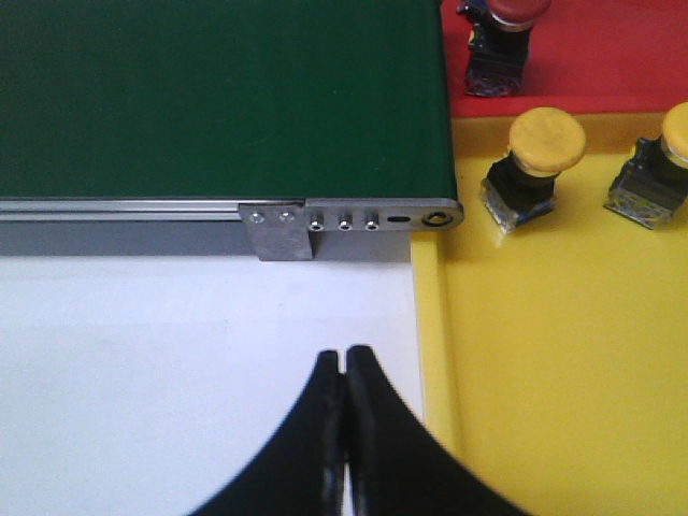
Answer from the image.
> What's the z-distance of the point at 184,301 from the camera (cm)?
32.1cm.
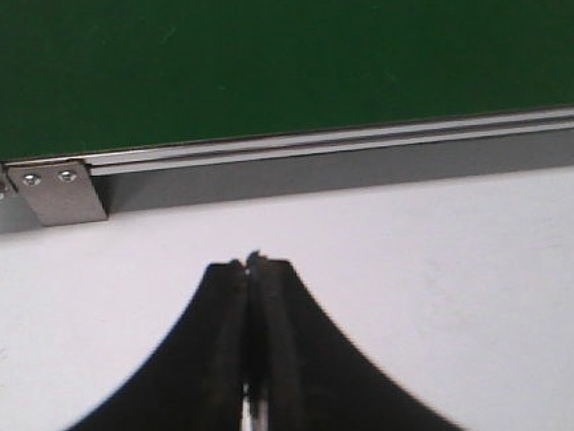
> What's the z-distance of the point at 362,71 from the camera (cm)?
31.4cm.
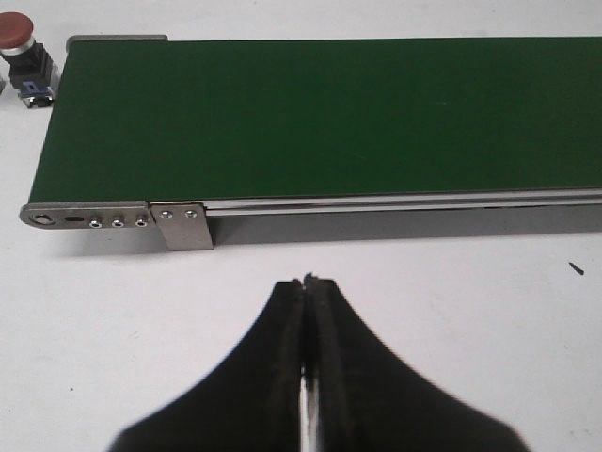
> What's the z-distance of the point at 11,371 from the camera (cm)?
31.5cm.
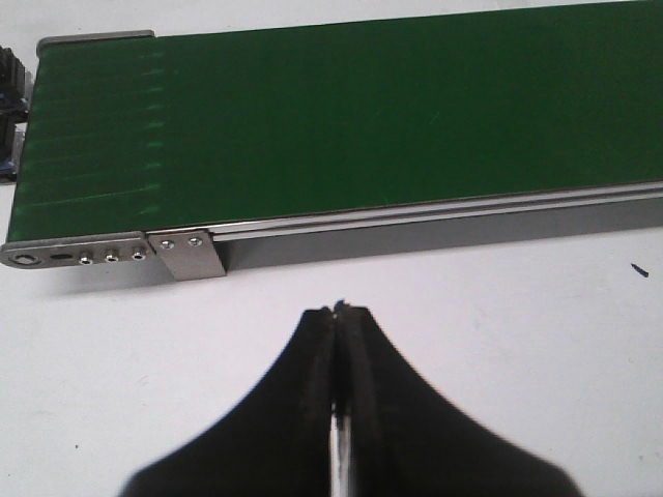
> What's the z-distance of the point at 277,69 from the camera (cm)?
34.7cm.
